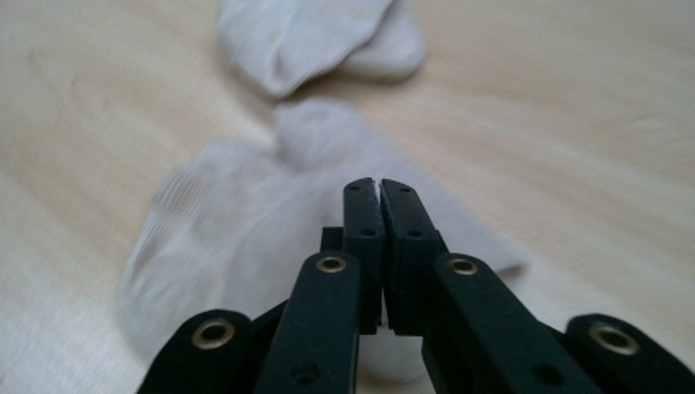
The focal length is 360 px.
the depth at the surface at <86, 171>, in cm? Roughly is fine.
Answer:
Around 14 centimetres.
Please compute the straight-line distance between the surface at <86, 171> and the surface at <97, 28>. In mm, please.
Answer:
About 87 millimetres, straight-line.
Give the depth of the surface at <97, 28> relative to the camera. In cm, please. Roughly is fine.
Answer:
Around 17 centimetres.
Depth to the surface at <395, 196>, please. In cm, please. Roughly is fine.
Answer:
The camera is 10 centimetres from the surface at <395, 196>.
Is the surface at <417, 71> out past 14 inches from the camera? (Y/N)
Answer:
N
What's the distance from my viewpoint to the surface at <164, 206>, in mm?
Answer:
That's 131 millimetres.
